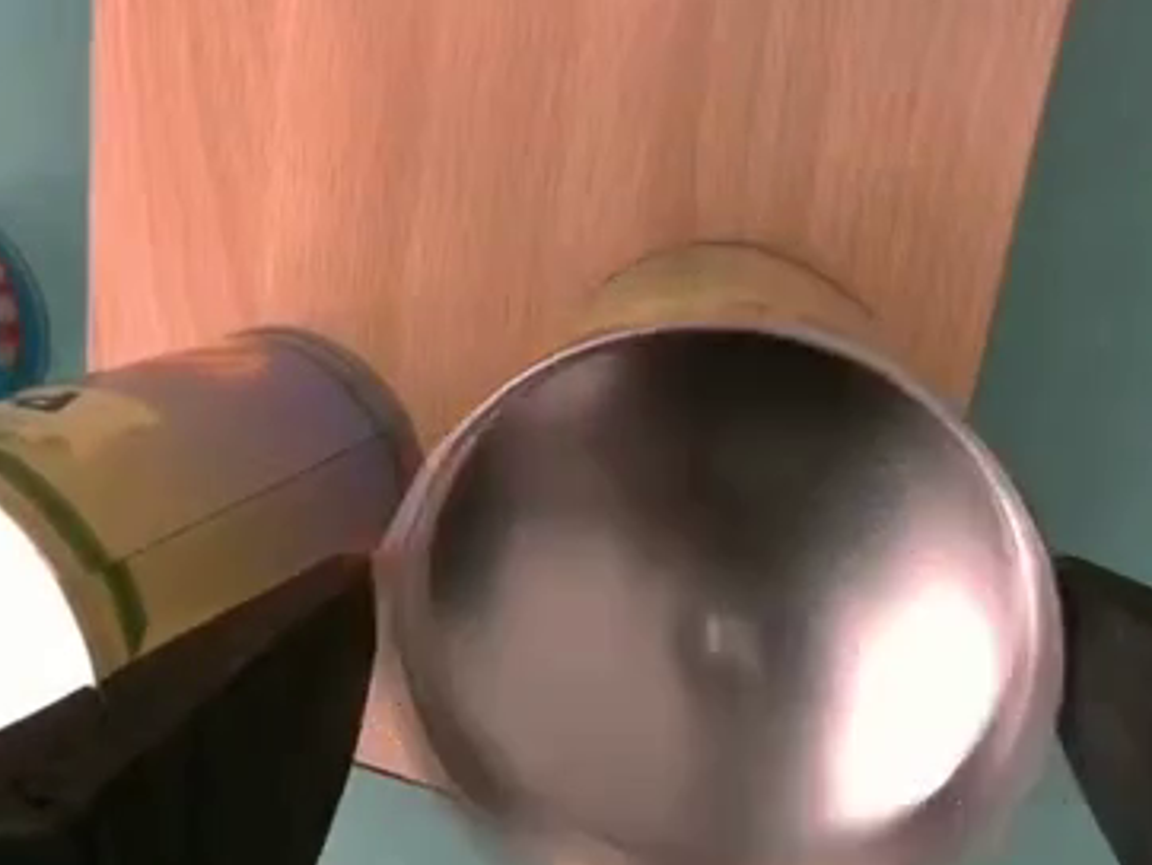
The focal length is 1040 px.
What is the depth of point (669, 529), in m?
0.115
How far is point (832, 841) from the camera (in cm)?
11.0
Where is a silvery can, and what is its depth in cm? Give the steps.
Pixel: (720, 596)
Edges: (491, 837), (959, 415)
Span in pixels = √((959 − 491)² + (837 − 415)²) = 630 px
Actual span ≈ 6.6 cm
Distance = focal length × actual span / span in pixels = 1040 × 6.6 / 630 = 10.9 cm
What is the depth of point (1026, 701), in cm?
10.2
